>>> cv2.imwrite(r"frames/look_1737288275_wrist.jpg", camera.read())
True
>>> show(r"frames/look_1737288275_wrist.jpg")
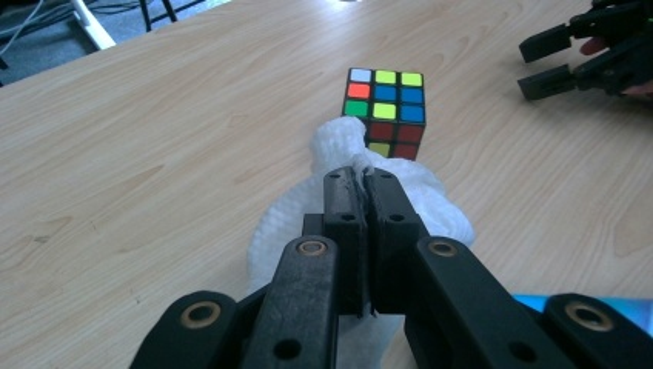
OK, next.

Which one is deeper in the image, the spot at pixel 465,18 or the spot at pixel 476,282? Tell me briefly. That's the spot at pixel 465,18.
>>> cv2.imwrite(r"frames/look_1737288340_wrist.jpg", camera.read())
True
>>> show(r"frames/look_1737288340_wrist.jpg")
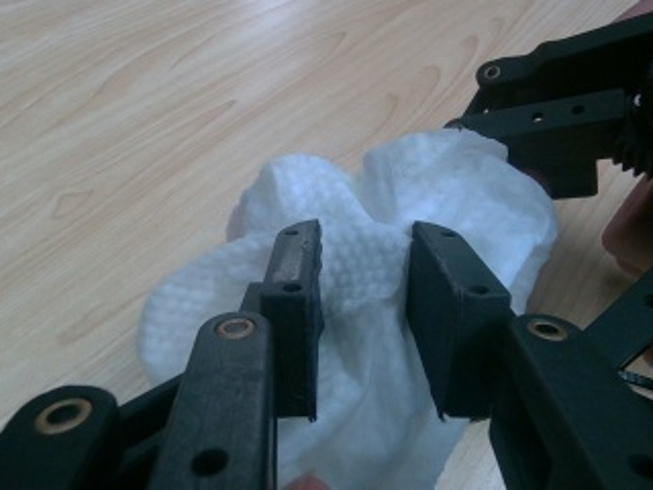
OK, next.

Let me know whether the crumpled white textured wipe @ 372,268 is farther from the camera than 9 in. no
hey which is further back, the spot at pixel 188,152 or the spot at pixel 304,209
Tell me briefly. The spot at pixel 188,152 is further away.
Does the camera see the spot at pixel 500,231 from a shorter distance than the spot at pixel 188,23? yes
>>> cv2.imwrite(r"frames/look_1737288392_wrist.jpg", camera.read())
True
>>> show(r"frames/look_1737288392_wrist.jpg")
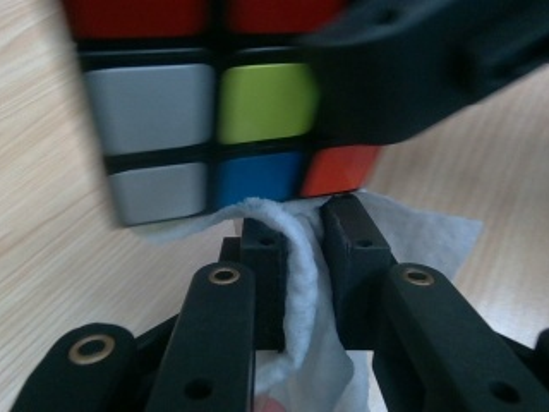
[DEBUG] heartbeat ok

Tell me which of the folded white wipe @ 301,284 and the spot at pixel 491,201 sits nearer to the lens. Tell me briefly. The folded white wipe @ 301,284, by the look of it.
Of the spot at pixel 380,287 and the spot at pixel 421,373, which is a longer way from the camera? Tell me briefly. Probably the spot at pixel 380,287.
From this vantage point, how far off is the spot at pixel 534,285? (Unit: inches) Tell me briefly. 6.3 in or so.
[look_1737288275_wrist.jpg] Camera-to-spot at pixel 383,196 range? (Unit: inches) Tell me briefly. I'd estimate 3.5 in.
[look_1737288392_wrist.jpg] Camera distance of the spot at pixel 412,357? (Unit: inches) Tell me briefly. It's 2.6 in away.
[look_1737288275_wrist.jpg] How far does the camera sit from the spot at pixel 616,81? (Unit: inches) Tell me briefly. I'd estimate 10.2 in.
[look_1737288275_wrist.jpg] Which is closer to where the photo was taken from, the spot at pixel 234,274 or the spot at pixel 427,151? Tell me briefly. Looks like the spot at pixel 234,274.
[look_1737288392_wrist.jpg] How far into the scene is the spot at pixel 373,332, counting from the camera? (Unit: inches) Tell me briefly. I'd say 3.6 in.
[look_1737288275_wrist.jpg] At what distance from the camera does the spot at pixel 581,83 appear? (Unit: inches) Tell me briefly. The depth is 10.8 in.
